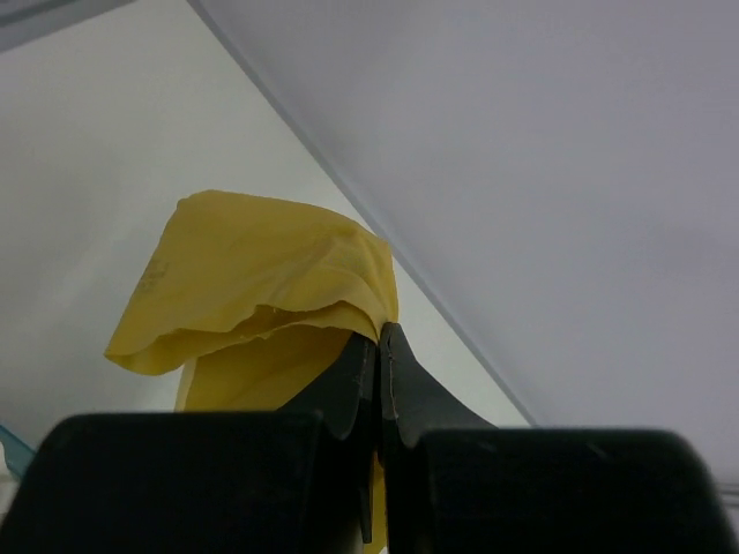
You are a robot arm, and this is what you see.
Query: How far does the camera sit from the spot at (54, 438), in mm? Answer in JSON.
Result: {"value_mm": 33}
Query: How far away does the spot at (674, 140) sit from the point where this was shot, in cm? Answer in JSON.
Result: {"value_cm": 44.6}
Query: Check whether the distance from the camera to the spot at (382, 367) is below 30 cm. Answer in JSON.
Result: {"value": true}
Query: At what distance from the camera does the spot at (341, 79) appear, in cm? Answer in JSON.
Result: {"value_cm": 55.0}
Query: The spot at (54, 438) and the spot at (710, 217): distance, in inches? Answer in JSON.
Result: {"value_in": 23.6}
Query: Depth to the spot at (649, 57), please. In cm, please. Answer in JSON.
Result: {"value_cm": 40.8}
